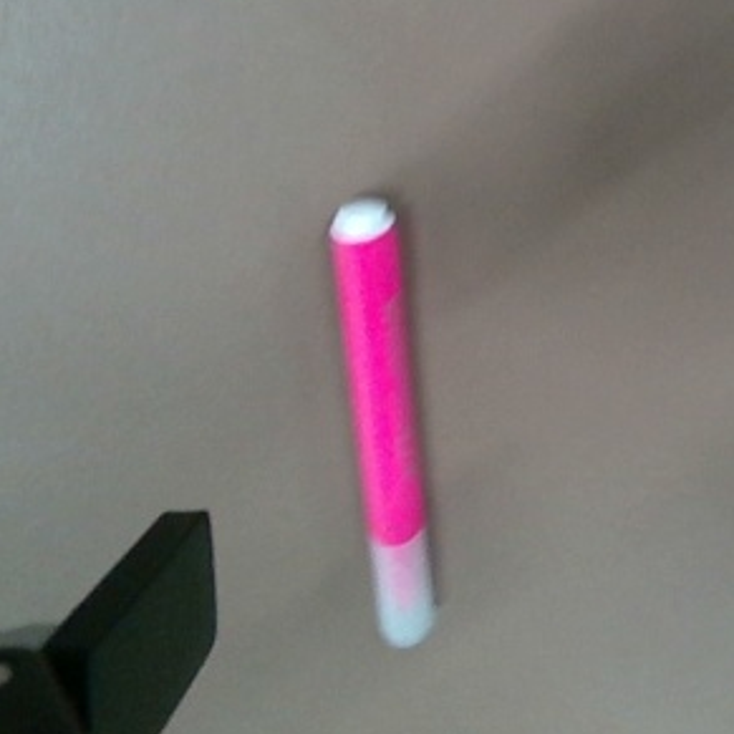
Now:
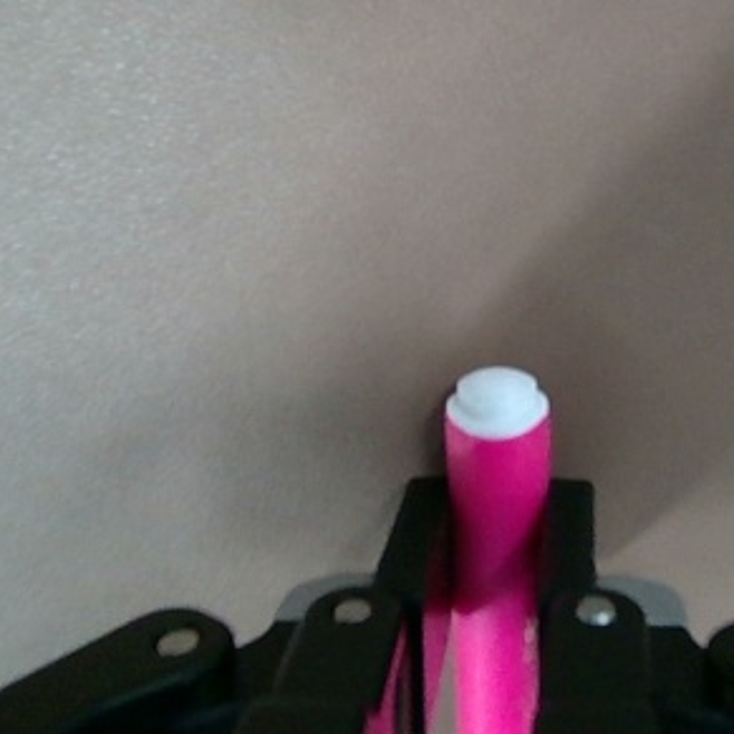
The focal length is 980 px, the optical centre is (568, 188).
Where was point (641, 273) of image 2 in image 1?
[476, 148]
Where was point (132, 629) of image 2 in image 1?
on the gripper
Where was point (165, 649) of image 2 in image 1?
on the gripper
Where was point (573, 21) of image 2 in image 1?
out of view
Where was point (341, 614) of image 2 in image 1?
on the gripper
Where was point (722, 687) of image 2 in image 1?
on the gripper
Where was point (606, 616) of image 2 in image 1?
on the gripper
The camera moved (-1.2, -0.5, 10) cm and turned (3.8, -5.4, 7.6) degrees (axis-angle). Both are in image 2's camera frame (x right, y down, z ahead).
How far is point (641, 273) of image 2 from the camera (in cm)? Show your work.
Match in image 1: (476, 148)
Lens distortion: small
Without the rotation = (476, 148) rotated by (-3.8, 5.4, -7.6) degrees = (568, 219)
Shift in x = 568 - 641 = -73 px
Pixels from centre = 568 - 568 = 0 px
Depth = (focal length × move right - pixels from centre × move ahead) / shift = (980 × (-1.2) - 0 × 10) / (-73) = (-1176 - 0) / (-73) = -1176 / (-73) = 16.1 cm
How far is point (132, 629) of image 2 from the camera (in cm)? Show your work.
Match in image 1: it moves with the camera, so can't triangulate
Depth ≈ 11.3 cm
